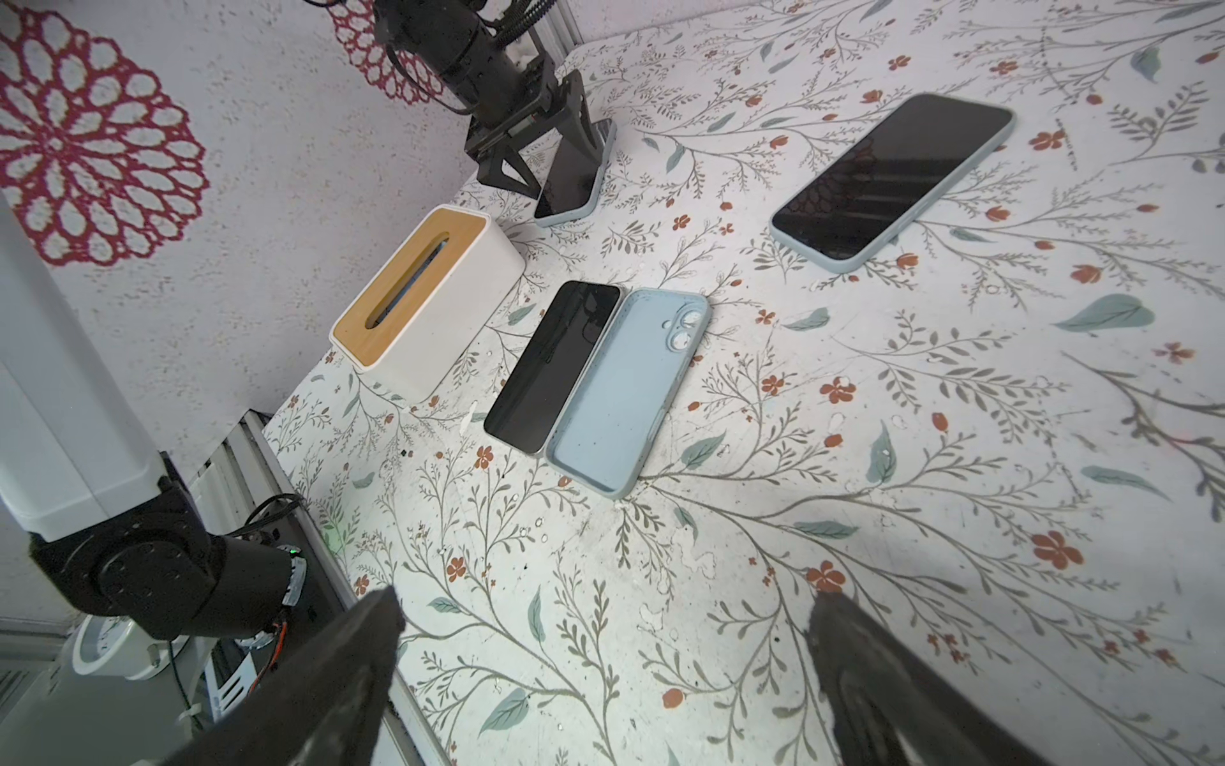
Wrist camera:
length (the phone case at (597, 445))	15.4 cm.
